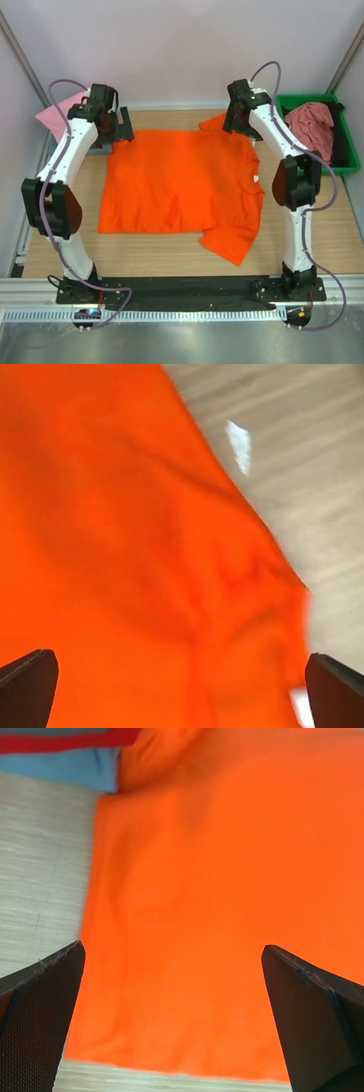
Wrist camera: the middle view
1. How far ahead of your fingertips is the white scrap seen at (240, 445), counting only the way the gripper faces?
~0.145 meters
2. How far do I shift left or right to line up with the white scrap seen at (240, 445)?
0.032 meters right
